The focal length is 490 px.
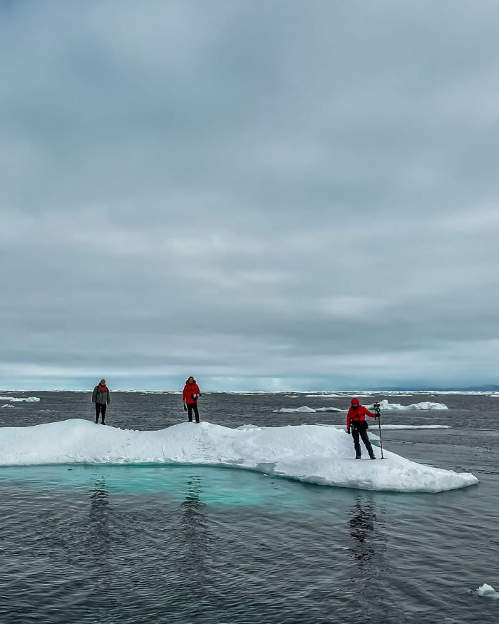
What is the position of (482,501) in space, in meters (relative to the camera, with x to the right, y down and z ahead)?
(7.94, 6.45, 16.80)

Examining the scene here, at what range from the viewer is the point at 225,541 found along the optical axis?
11.7 meters

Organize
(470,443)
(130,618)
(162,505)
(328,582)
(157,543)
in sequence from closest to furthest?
(130,618)
(328,582)
(157,543)
(162,505)
(470,443)

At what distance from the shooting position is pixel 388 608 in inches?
323

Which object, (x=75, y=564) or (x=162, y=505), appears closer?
(x=75, y=564)

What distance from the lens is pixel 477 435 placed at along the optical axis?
148 feet

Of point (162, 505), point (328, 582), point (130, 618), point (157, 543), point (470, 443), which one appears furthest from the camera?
point (470, 443)

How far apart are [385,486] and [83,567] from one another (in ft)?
36.7

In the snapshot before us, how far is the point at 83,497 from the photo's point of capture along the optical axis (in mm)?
15938

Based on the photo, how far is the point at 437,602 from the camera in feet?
27.8

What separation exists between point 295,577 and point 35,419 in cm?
6364

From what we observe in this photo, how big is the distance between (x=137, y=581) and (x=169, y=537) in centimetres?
286

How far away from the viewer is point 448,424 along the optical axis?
5838cm

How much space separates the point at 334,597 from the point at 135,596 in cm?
344

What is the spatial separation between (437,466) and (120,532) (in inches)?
715

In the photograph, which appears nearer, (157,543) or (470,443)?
(157,543)

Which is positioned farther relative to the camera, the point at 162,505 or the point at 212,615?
the point at 162,505

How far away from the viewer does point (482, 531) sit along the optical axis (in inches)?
516

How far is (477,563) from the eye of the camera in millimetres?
10508

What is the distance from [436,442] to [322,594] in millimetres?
32137

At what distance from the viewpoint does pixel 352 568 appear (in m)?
10.0

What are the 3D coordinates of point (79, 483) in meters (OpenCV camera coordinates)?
(-6.25, 6.31, 18.14)

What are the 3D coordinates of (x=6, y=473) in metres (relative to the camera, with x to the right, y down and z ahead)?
(-9.82, 6.50, 19.92)
